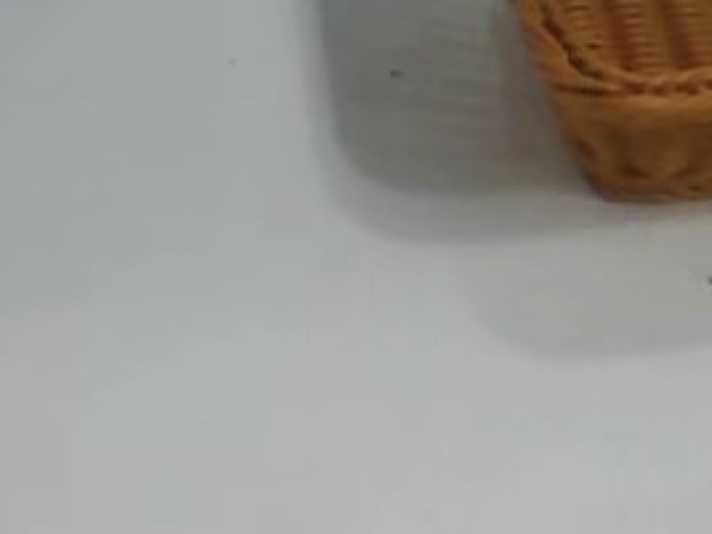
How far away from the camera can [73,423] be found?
1.293 ft

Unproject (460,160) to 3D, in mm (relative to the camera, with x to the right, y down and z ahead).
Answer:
(35, -35, 454)

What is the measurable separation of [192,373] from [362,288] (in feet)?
0.191

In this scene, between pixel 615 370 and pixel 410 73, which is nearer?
pixel 615 370

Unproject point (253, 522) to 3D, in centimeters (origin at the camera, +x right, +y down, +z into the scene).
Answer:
(-2.8, 6.9, 37.1)

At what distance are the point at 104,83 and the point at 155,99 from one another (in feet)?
0.064

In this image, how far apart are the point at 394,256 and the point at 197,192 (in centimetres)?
6.8

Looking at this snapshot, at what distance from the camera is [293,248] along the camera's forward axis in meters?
0.432

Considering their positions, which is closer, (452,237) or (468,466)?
(468,466)

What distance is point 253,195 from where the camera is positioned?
1.466ft

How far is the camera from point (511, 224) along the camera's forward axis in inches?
17.12

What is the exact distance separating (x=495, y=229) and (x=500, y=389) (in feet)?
0.200

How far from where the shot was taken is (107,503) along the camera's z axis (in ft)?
1.235

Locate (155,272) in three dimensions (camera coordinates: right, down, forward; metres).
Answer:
(-0.061, 0.002, 0.428)

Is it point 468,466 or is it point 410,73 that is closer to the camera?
point 468,466

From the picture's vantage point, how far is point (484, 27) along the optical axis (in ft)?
1.630

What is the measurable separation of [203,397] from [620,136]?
0.141 metres

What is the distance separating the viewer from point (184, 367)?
0.405m

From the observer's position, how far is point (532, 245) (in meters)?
0.429

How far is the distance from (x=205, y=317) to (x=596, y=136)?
128mm

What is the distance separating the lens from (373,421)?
15.35 inches
